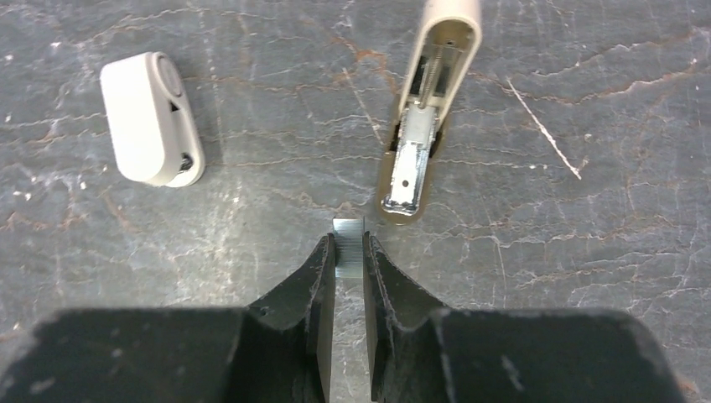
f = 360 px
<question>So how far away from us is the spot at pixel column 321, row 53 in this picture?
A: 19.5 centimetres B: 35.9 centimetres</question>
<answer>A</answer>
<question>Camera-to-spot at pixel column 535, row 140 range?
A: 19.8 centimetres B: 36.9 centimetres C: 5.7 centimetres D: 10.6 centimetres</question>
<answer>A</answer>
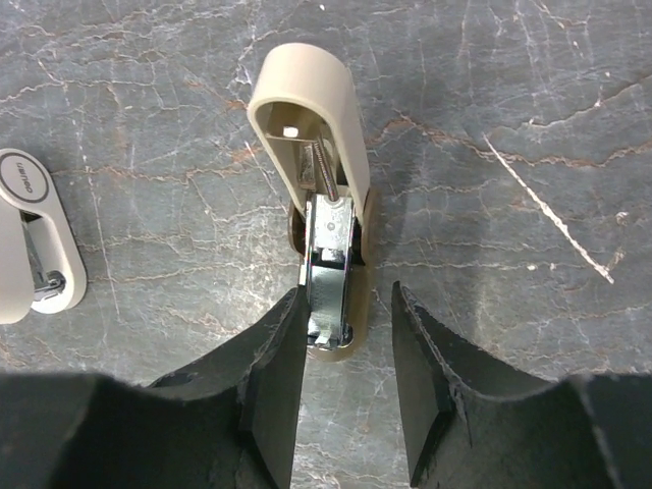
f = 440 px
<question>So how far away from us is the spot at pixel column 348, row 189 in this picture?
A: 29.4 centimetres B: 13.7 centimetres</question>
<answer>B</answer>
<question>Camera-to-spot at pixel column 93, row 149 range?
A: 8.5 centimetres B: 3.9 centimetres C: 18.7 centimetres D: 41.2 centimetres</question>
<answer>C</answer>
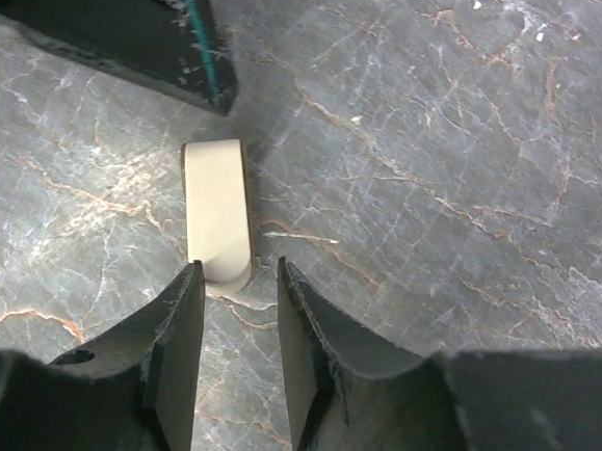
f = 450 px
<question>So how far away from us is the spot at pixel column 11, row 274 in this picture?
A: 4.8 centimetres B: 19.5 centimetres C: 9.7 centimetres D: 2.4 centimetres</question>
<answer>B</answer>
<question>Camera-to-spot at pixel column 311, row 373 range?
A: 7.8 centimetres B: 3.7 centimetres C: 16.5 centimetres D: 35.0 centimetres</question>
<answer>A</answer>
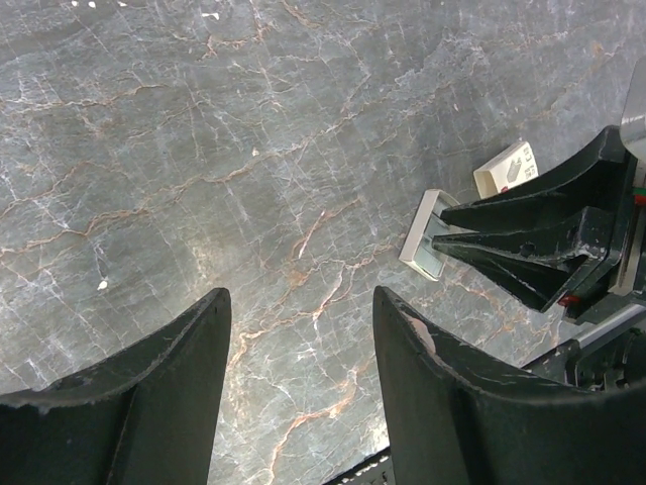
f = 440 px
<question>So how far away from us is the spot at pixel column 302, row 186 in this picture?
A: 26.2 centimetres B: 16.7 centimetres</question>
<answer>A</answer>
<question>Camera-to-spot at pixel column 304, row 69 range?
A: 13.6 centimetres B: 26.0 centimetres</question>
<answer>B</answer>
